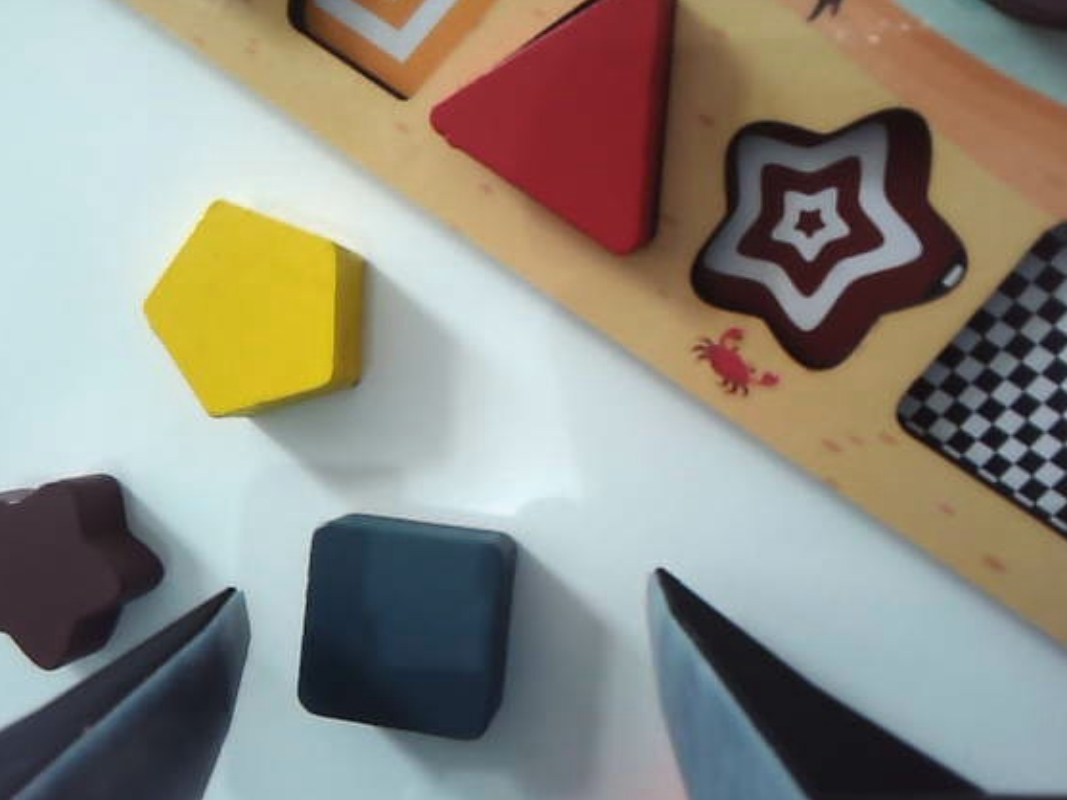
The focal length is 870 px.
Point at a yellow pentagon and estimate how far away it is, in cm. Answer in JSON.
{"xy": [251, 309], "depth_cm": 14.0}
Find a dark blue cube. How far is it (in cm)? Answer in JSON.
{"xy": [405, 634], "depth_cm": 13.7}
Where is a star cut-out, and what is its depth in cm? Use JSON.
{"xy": [882, 255], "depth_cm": 11.9}
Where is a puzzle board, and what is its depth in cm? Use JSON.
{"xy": [857, 64], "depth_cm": 11.0}
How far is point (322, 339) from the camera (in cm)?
13.8
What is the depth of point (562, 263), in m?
0.132
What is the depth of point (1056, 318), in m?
0.115
